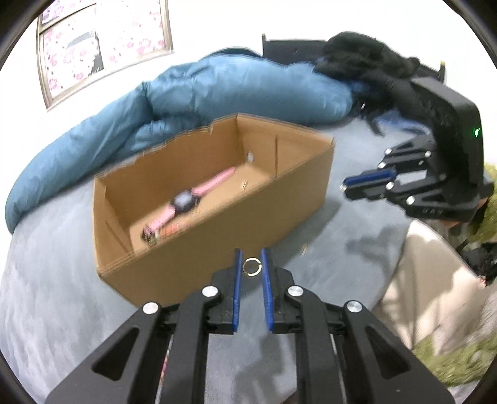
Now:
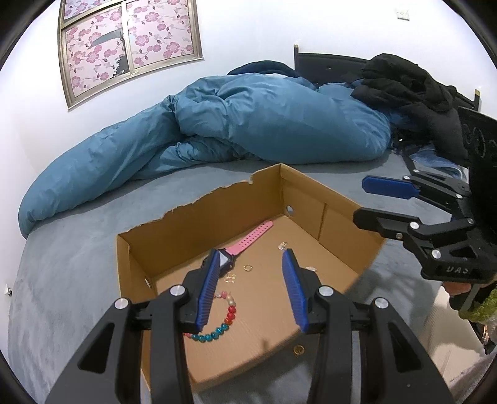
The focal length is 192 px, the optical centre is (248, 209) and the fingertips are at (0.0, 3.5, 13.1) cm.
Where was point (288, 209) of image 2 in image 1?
[249, 157]
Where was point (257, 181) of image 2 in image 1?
[216, 130]
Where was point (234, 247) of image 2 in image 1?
[200, 189]
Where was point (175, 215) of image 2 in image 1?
[145, 161]
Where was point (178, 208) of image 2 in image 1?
[148, 154]
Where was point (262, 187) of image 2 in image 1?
[222, 137]
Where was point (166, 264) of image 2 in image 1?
[139, 210]
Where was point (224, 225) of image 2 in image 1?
[190, 171]
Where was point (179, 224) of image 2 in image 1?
[150, 170]
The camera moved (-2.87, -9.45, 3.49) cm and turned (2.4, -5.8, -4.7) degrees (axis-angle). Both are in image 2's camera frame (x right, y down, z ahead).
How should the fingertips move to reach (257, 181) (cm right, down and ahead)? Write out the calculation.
In image 1: (216, 130)
Lens distortion: too large to triangulate
Depth ~ 32.2 cm
Right of the camera = (x - centre x) * depth / focal length = (257 - 248) * 32.2 / 192 = 1.5 cm
Down from the camera = (y - centre y) * depth / focal length = (181 - 209) * 32.2 / 192 = -4.7 cm
From the fingertips = (right, down, depth) - fingertips = (1.5, -4.7, 32.2) - (0.0, 3.5, 13.1) = (1.5, -8.2, 19.1) cm
Between the fingers? no
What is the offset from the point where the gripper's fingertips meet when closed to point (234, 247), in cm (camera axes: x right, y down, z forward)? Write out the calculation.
In image 1: (200, 189)
Lens distortion: small
With the camera's turn undone = (200, 189) rotated by (-2.4, 5.8, 4.7) degrees = (222, 194)
Shift in y = 194 - 247 = -53 px
Pixels from centre = 194 - 209 = -15 px
Depth = (focal length * move down - pixels from centre * move ahead) / shift = (192 * (-9.45) - (-15) * 3.49) / (-53) = (-1814.4 - (-52.35)) / (-53) = -1762.05 / (-53) = 33.2 cm
Right of the camera ~ -2.5 cm
Down from the camera ~ 6.8 cm
From the fingertips = (right, down, depth) - fingertips = (-2.5, 6.8, 33.2) - (0.0, 3.5, 13.1) = (-2.5, 3.3, 20.1) cm
Between the fingers? no
